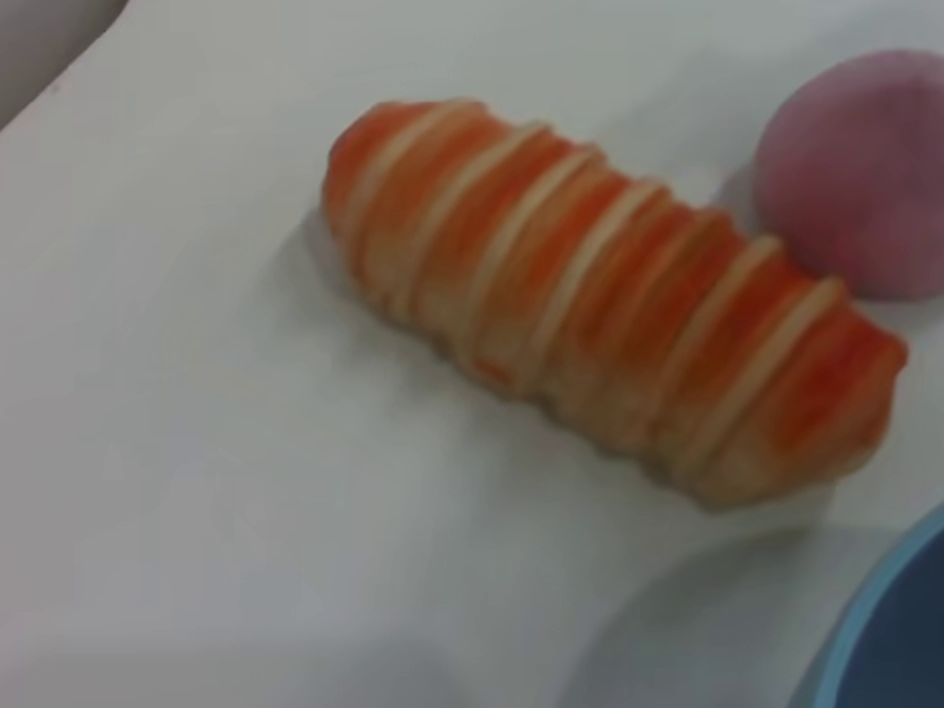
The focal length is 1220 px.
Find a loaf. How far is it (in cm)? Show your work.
Position in the image: (613, 329)
Edges: (330, 154), (877, 445)
Size in the image = sqrt((877 - 330)**2 + (445 - 154)**2) = 620 px
Real size ~ 14.4 cm
Depth = focal length * real size / size in the image = 1220 * 14.4 / 620 = 28.3 cm
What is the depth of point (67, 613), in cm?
27.0
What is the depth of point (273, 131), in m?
0.351
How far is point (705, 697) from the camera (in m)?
0.258
